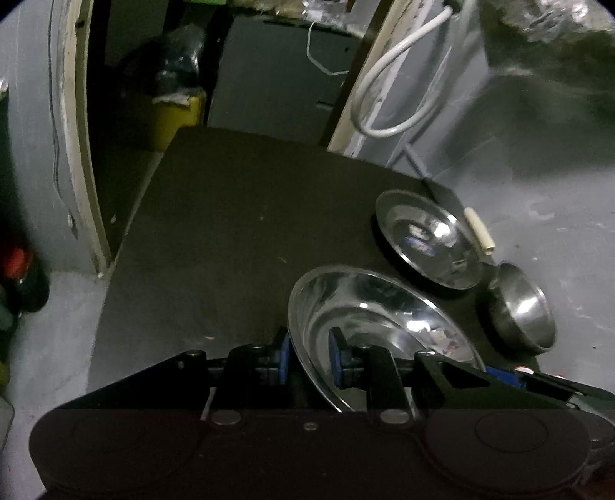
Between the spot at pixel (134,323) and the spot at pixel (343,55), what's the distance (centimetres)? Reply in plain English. approx 101 cm
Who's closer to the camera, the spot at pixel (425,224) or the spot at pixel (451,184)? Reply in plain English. The spot at pixel (425,224), I think.
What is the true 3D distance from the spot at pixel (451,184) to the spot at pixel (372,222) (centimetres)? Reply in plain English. 28 cm or so.
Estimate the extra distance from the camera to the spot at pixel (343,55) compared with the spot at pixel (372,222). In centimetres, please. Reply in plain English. I'd say 46 cm.
